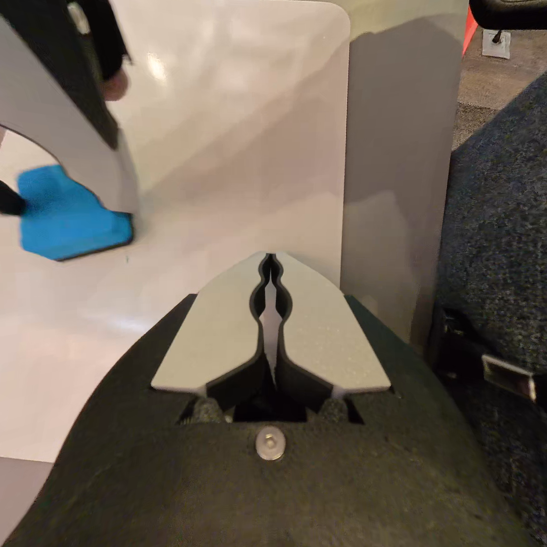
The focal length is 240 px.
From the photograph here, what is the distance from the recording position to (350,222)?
0.152 m

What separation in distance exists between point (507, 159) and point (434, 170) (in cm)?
4.7

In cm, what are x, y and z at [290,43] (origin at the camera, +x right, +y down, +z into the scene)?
(1.2, -16.8, 18.0)

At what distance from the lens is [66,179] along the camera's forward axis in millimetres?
131

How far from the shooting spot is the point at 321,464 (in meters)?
0.046

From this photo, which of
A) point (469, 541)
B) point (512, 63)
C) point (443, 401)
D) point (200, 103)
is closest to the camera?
point (469, 541)

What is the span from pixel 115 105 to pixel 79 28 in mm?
129

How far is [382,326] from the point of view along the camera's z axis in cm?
8.1

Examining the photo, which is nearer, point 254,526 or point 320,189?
point 254,526

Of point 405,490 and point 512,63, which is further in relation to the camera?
point 512,63

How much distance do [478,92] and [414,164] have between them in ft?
4.729

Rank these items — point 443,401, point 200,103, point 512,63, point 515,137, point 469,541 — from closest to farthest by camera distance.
1. point 469,541
2. point 443,401
3. point 515,137
4. point 200,103
5. point 512,63

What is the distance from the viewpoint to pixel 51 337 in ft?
0.451

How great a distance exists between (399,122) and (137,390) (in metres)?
0.206

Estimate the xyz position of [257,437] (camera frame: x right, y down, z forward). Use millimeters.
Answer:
(-3, 34, 50)

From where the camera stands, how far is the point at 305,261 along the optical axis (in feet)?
0.482

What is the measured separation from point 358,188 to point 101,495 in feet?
0.557

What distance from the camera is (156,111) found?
0.169 m

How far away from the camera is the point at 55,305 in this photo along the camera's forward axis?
141mm

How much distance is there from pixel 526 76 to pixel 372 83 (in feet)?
5.288

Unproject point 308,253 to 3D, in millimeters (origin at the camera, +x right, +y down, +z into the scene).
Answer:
(21, -12, 148)

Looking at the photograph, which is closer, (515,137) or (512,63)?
(515,137)

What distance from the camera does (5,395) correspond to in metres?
0.131
